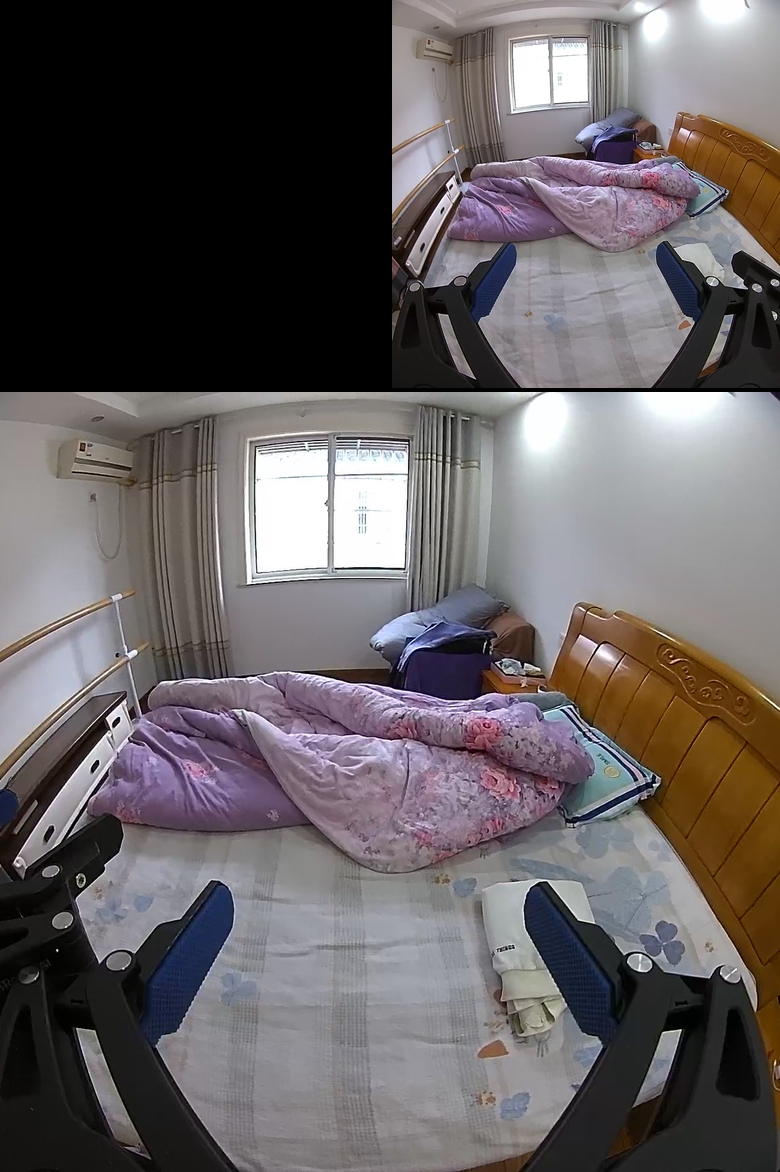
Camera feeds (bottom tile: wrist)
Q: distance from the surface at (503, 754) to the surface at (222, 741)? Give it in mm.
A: ~940 mm.
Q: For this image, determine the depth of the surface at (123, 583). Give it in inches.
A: ~87.9 in.
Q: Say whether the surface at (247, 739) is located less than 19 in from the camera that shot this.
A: Nope.
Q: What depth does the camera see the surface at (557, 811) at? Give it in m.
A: ~1.164 m.
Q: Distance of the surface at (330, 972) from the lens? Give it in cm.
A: ~70.5 cm.
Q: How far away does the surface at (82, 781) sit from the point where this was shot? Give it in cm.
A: ~160.9 cm.
